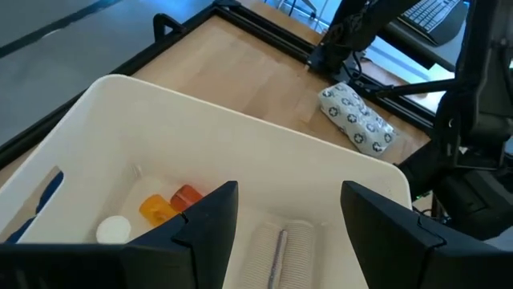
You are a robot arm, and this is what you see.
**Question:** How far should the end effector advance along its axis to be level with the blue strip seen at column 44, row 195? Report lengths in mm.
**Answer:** 102 mm from the fingertips.

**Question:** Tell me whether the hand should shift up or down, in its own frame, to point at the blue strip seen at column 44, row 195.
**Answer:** It's down in the gripper's frame.

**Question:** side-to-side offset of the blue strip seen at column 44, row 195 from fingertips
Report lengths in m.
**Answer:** Probably 0.201 m to the left.

